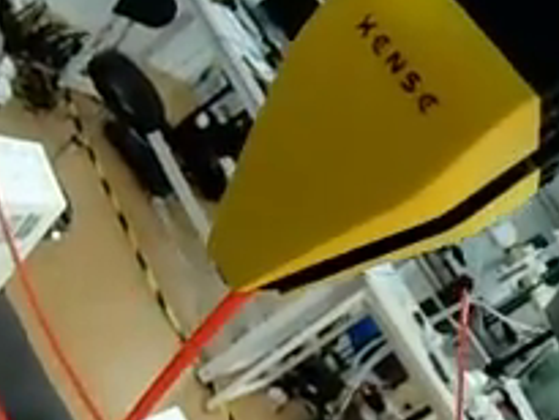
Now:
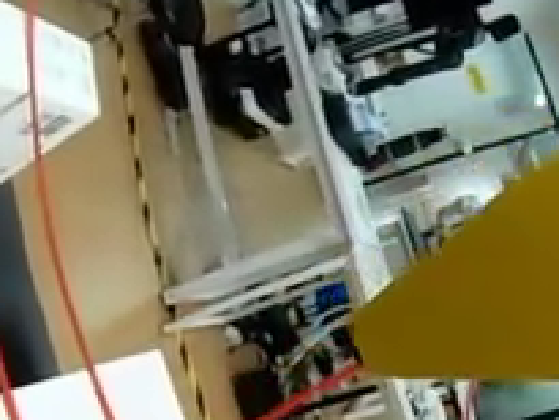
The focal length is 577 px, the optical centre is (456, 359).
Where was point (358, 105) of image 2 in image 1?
hidden
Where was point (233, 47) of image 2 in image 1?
[200, 122]
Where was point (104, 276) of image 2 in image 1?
[128, 366]
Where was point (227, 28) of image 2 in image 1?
[188, 105]
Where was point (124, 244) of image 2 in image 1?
[144, 333]
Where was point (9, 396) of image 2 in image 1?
out of view
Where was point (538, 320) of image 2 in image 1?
[344, 170]
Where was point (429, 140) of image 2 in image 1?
hidden
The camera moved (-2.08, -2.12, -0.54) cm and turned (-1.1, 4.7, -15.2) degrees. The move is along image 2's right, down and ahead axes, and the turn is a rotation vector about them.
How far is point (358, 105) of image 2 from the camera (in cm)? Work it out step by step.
In image 1: hidden, so can't triangulate
Depth ≈ 181.1 cm
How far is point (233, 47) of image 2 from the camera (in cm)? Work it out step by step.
In image 1: (200, 122)
Lens distortion: too large to triangulate
Depth ≈ 256.5 cm
